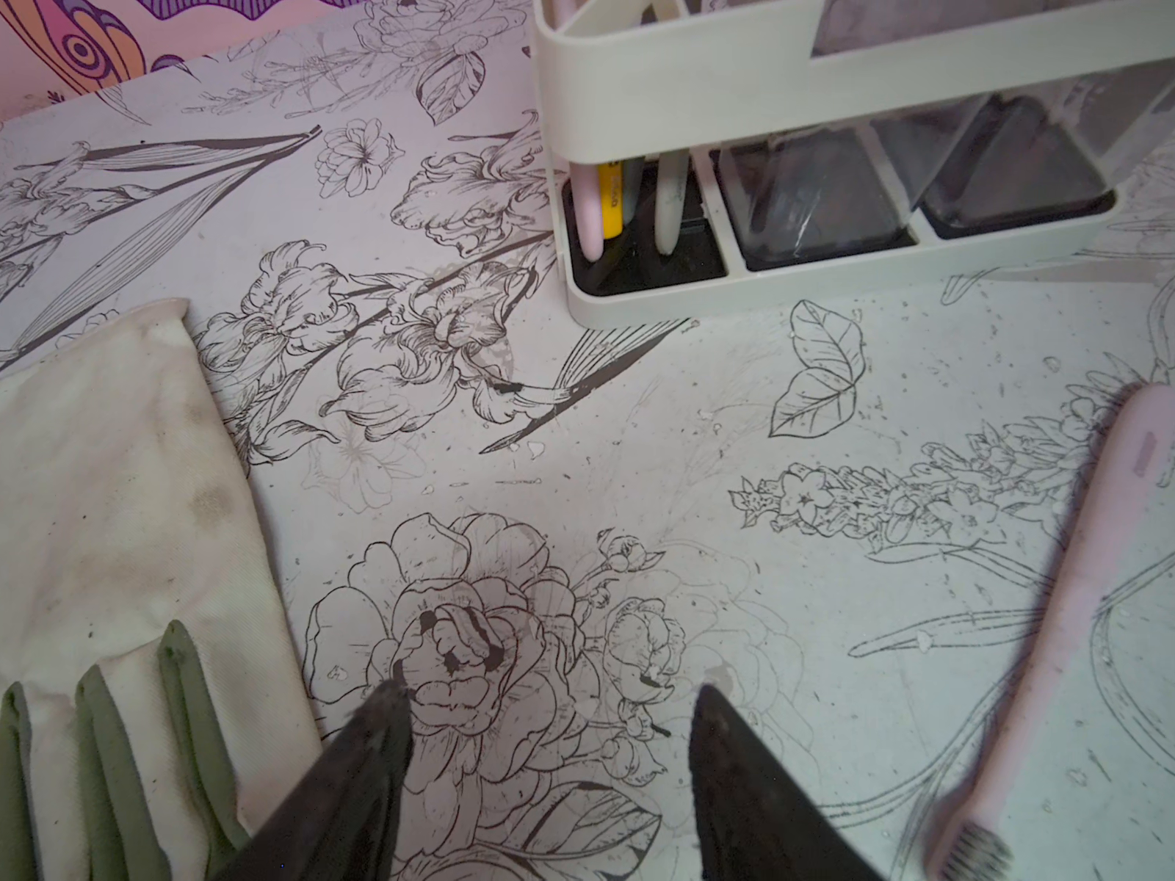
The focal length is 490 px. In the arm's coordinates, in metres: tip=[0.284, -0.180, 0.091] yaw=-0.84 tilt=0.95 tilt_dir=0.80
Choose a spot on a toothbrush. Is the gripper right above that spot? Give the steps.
Toothbrush: pixel (971, 854)
Where the gripper would land: (575, 708)
Gap right in the picture ≈ 0.106 m
Gap up in the picture ≈ -0.033 m
Picture right, in the arm's axes = (cos(yaw), sin(yaw)) = (cos(-0.84), sin(-0.84)) = (0.667, -0.745)
Picture up, in the arm's axes = (-sin(yaw), cos(yaw)) = (0.745, 0.667)
Move = gap right × picture right + gap up × picture up = 0.106 × (0.667, -0.745) + (-0.033) × (0.745, 0.667) = (0.046, -0.101) m
Target = tip + move = (0.284, -0.180) + (0.046, -0.101) = (0.330, -0.281) m
Length of the move = √(0.046² + (-0.101)²) = 0.111 m
Lined up (within 0.02 m)? 0.111 ≥ 0.02, so no
